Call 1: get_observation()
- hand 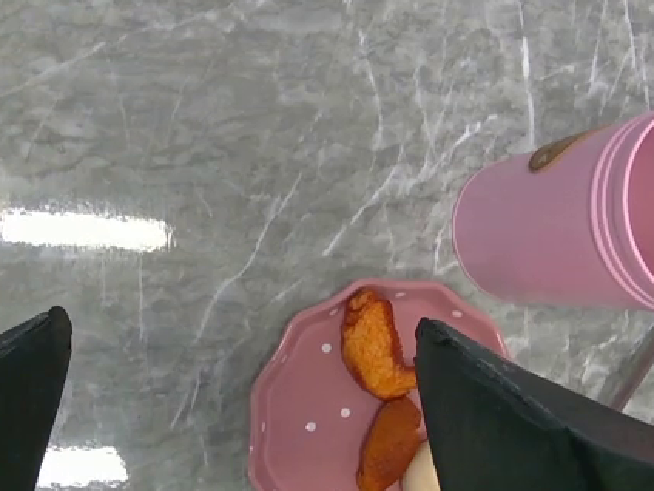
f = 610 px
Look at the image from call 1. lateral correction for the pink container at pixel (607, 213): right
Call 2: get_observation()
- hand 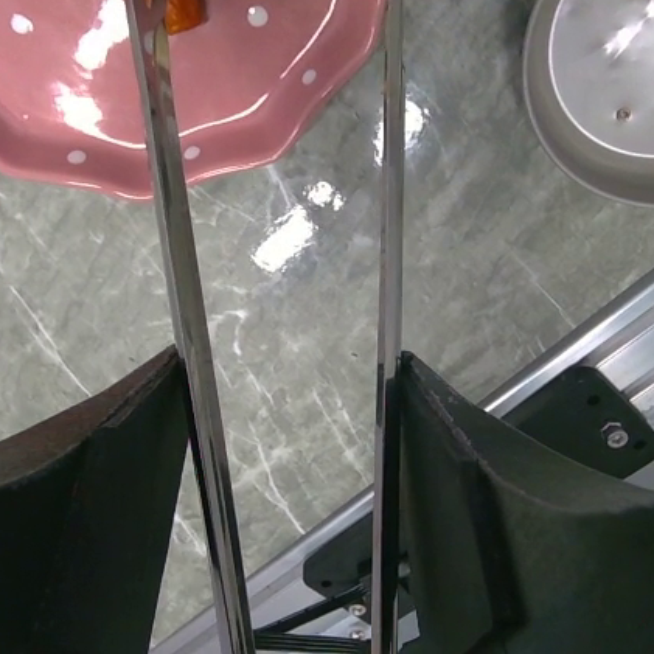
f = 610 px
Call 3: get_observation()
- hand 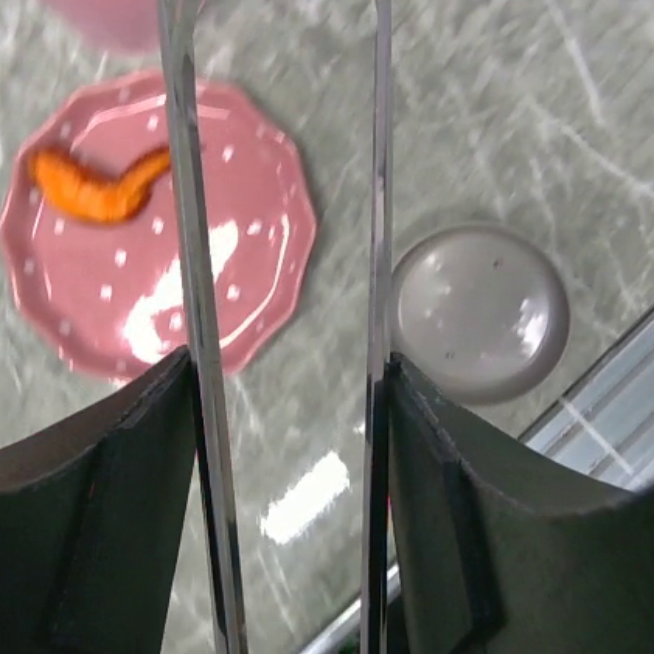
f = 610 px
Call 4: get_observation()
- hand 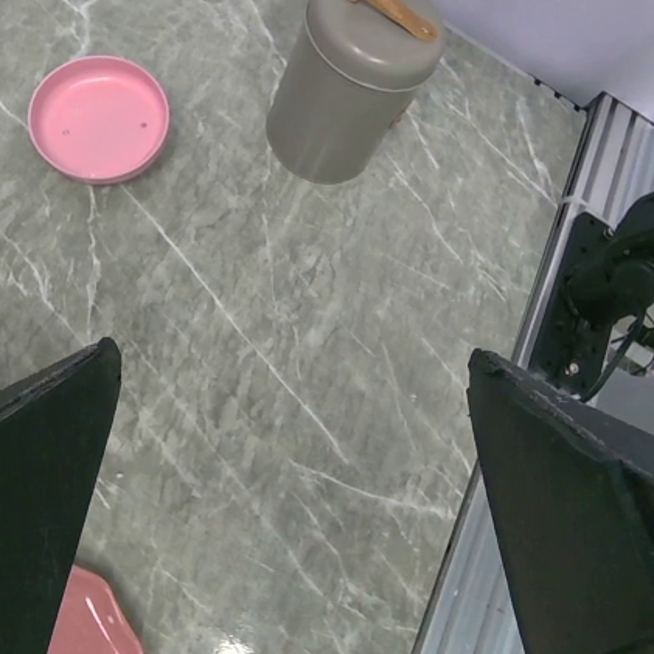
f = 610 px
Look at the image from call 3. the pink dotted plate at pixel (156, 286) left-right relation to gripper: left
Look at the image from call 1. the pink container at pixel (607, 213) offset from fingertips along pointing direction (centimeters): 12
